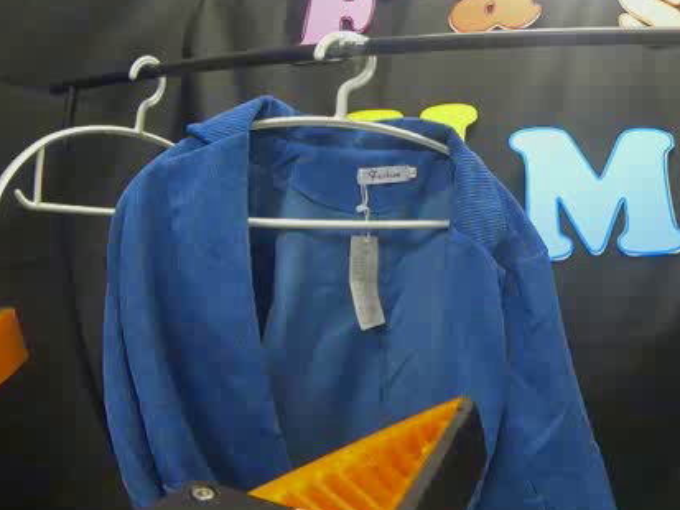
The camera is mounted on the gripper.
The distance from the camera to the point at <626, 425> comes out to 84.9 cm.
The camera sees the point at <542, 469> at a depth of 53.1 cm.
In terms of distance to the camera, between the point at <652, 438> and the point at <379, 86> the larger belongs to the point at <379, 86>.
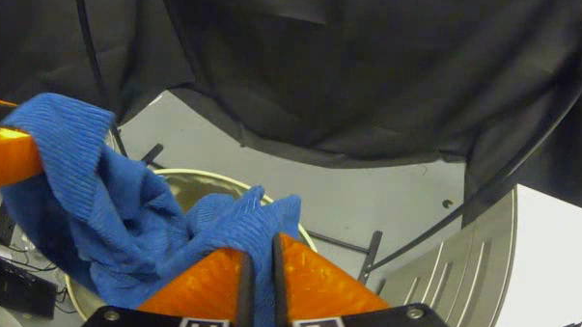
The distance from the camera to the point at <426, 75> comes out to 83.7 cm.
The camera sees the point at <5, 67> at a depth of 52.4 cm.
In terms of distance to the camera, between the point at <434, 34> and the point at <524, 122> the larger belongs to the point at <524, 122>.
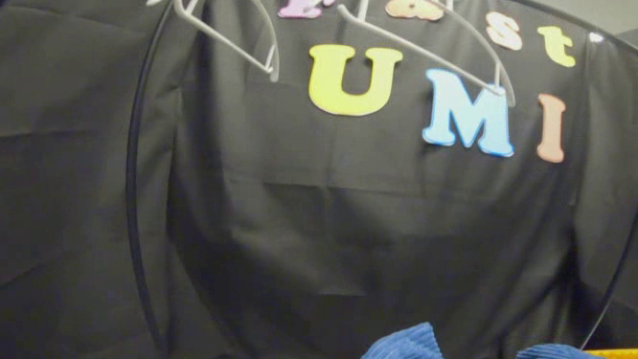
The distance from the camera to the point at <335, 112> comes out to 96.9 cm.
The camera sees the point at <240, 144> at a depth of 96.7 cm.
